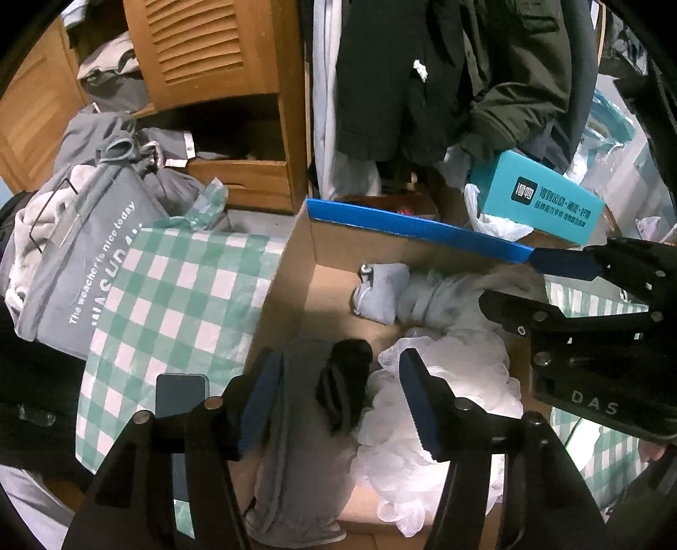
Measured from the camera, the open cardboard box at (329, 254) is 0.284 m away.
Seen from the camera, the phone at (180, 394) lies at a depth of 0.249 m.
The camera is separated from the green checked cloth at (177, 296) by 0.302 m.
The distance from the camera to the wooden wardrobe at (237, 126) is 0.813 m.
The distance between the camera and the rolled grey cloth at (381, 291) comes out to 0.251 m.
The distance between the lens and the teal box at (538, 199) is 0.379 m.
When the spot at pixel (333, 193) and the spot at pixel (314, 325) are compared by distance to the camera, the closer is the spot at pixel (314, 325).
